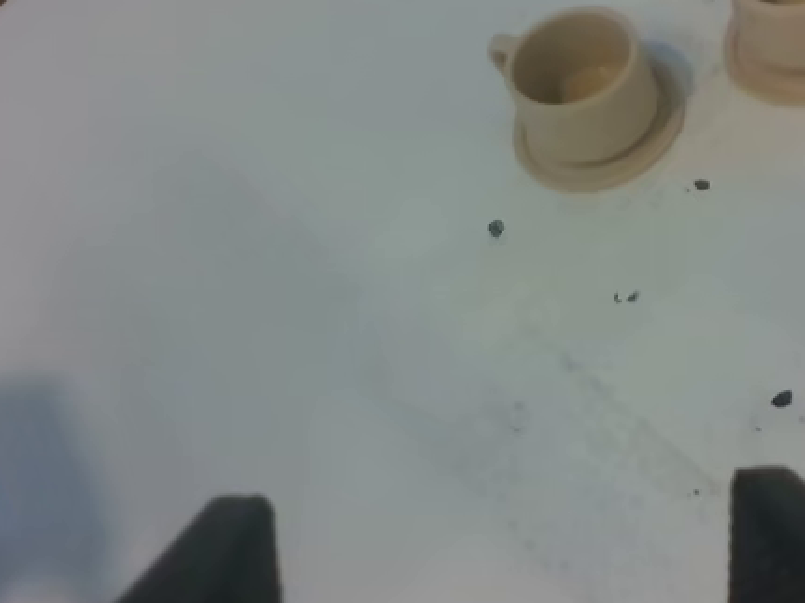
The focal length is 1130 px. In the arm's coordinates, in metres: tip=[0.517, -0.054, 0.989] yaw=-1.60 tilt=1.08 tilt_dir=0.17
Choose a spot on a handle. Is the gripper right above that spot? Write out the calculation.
Handle: pixel (501, 45)
Where the gripper would land: below the image
Offset right in the image ≈ -0.045 m
Offset up in the image ≈ 0.296 m
Image right, in the arm's axes = (cos(yaw), sin(yaw)) = (cos(-1.60), sin(-1.60)) = (-0.029, -1.000)
Image up, in the arm's axes = (-sin(yaw), cos(yaw)) = (1.000, -0.029)
Move = offset right × image right + offset up × image up = -0.045 × (-0.029, -1.000) + 0.296 × (1.000, -0.029) = (0.297, 0.036) m
New position = tip + move = (0.517, -0.054) + (0.297, 0.036) = (0.814, -0.018) m
Distance to move = √(0.297² + 0.036²) = 0.299 m
Lined up (within 0.02 m)? 0.299 ≥ 0.02, so no
